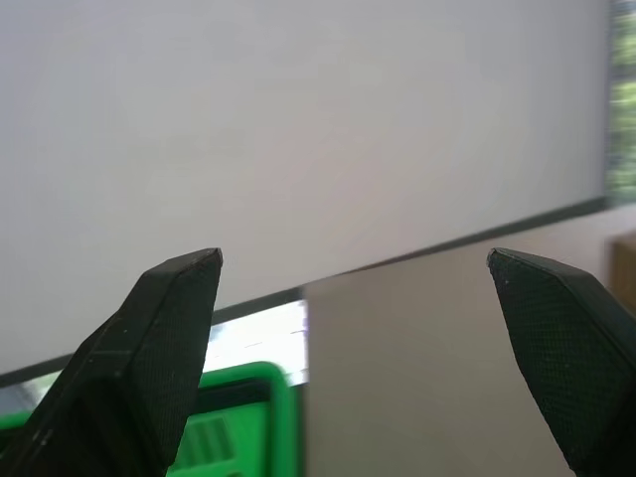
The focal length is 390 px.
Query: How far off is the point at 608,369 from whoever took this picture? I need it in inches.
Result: Around 2.4in
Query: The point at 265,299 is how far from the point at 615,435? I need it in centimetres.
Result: Around 76.1cm
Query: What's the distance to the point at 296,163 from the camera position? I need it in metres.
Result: Around 0.708m
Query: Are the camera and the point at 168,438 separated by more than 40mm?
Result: Yes
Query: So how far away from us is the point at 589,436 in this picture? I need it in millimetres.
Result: Around 66mm
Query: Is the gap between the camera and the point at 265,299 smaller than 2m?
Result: Yes
